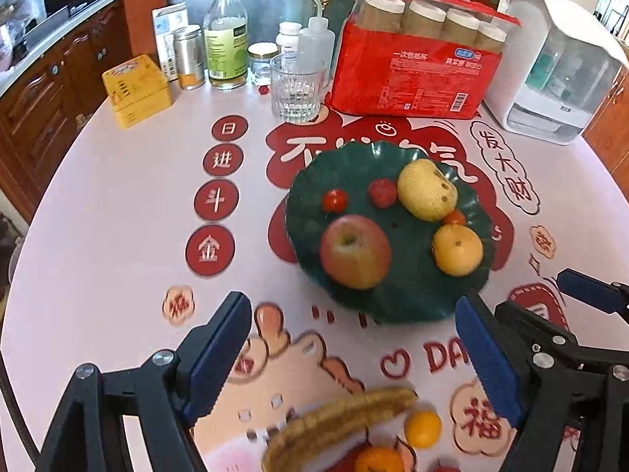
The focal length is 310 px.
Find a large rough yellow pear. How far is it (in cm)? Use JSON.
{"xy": [426, 189], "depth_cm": 31.6}
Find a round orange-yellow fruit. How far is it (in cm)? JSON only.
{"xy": [457, 250], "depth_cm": 28.7}
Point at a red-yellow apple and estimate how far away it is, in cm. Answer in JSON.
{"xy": [355, 251], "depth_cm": 25.4}
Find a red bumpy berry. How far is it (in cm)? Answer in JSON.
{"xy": [383, 193], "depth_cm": 33.9}
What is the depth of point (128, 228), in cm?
28.7
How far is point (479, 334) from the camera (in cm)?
8.9
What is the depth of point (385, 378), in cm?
24.9
